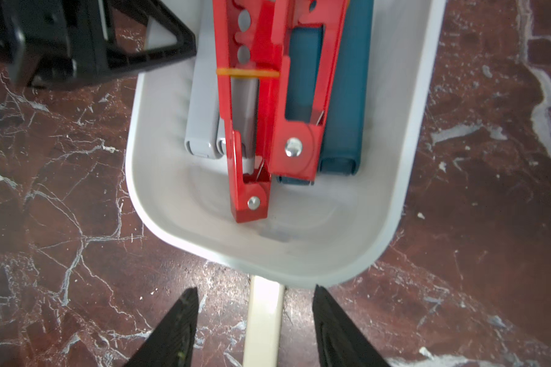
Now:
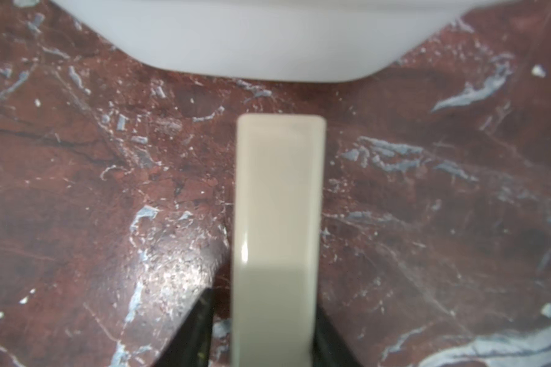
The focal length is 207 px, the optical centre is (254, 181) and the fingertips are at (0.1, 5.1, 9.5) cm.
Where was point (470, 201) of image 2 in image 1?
[379, 281]
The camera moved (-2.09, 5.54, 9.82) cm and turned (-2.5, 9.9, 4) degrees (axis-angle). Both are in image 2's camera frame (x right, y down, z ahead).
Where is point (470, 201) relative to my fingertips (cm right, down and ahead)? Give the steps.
Same point in image 1: (379, 281)
Lens distortion: small
Without the rotation = (379, 281) rotated by (2.5, -9.9, -4) degrees = (338, 256)
Shift in x = 338 − 470 = -132 px
Pixels from centre = 338 − 254 = 84 px
Depth = (focal length × move right − pixels from centre × move ahead) ÷ shift = (207 × (-2.09) − 84 × 9.82) ÷ (-132) = (-432.63 − 824.88) ÷ (-132) = -1257.51 ÷ (-132) = 9.5 cm
Right of the camera = (x − centre x) × depth ÷ focal length = (470 − 254) × 9.5 ÷ 207 = 9.9 cm
Down from the camera = (y − centre y) × depth ÷ focal length = (201 − 181) × 9.5 ÷ 207 = 0.9 cm
From the fingertips = (right, down, depth) − fingertips = (9.9, 0.9, 9.5) − (0.1, 5.1, 9.5) = (9.8, -4.2, 0.0) cm
Would closing now pinch that exact spot? no
